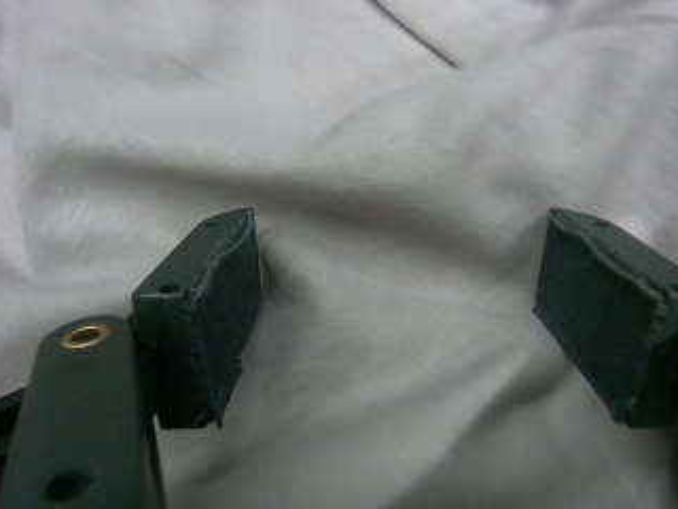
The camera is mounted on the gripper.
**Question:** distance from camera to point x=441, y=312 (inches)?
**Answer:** Approximately 5in.

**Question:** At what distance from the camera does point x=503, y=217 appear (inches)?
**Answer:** Approximately 4in.

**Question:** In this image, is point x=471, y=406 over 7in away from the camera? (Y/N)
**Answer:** N.

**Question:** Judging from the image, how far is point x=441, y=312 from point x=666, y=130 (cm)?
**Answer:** 8cm

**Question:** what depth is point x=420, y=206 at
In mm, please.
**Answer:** About 114mm from the camera.

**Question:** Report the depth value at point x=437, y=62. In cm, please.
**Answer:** It's about 15cm away.

